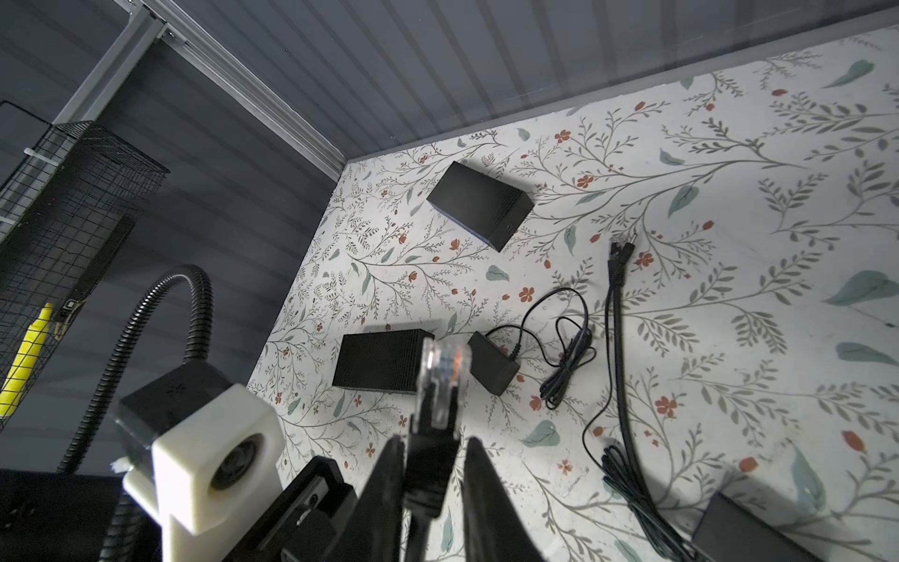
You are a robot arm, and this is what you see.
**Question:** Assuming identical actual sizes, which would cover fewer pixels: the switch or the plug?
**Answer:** the switch

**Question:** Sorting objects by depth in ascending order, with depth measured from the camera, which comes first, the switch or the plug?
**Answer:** the plug

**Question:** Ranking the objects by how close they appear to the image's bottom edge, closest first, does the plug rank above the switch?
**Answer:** yes

